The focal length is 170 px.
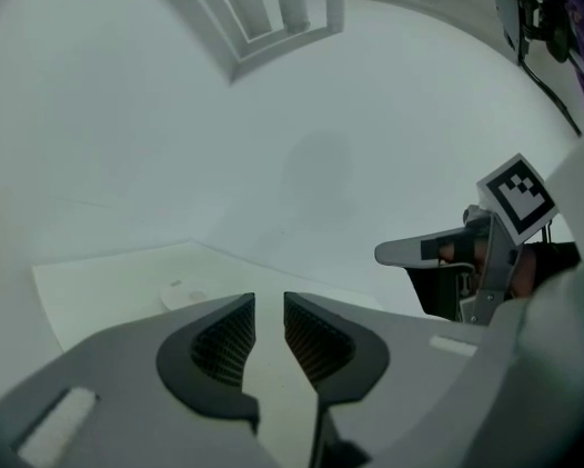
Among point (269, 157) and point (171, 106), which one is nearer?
point (171, 106)

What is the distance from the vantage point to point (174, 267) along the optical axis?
441 millimetres

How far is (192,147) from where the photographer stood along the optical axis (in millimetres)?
544

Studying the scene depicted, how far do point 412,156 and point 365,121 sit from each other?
0.753 feet

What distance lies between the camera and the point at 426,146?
52.9cm

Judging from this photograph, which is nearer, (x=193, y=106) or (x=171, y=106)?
(x=171, y=106)

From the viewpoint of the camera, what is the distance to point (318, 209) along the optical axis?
62.3 centimetres

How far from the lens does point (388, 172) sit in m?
0.569

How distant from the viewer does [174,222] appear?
0.579m

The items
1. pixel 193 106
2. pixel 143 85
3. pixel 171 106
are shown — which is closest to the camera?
pixel 143 85

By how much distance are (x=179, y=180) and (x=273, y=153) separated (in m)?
0.391

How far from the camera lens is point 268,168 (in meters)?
0.632

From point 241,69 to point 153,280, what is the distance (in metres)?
1.007

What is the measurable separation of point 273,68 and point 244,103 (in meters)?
0.243

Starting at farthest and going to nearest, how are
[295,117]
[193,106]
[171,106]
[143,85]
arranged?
[295,117] → [193,106] → [171,106] → [143,85]

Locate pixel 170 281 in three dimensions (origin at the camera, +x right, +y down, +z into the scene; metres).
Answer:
(-0.305, 0.130, 0.362)

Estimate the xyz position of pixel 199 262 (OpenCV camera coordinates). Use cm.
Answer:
(-31.5, 10.5, 52.5)

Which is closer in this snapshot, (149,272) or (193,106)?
(149,272)

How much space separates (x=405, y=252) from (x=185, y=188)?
72.3 cm

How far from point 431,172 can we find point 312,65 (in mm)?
708

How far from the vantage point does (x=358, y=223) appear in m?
0.607

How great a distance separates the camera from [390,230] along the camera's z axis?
1.938 ft

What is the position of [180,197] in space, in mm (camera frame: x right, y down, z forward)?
(-443, -139, 571)
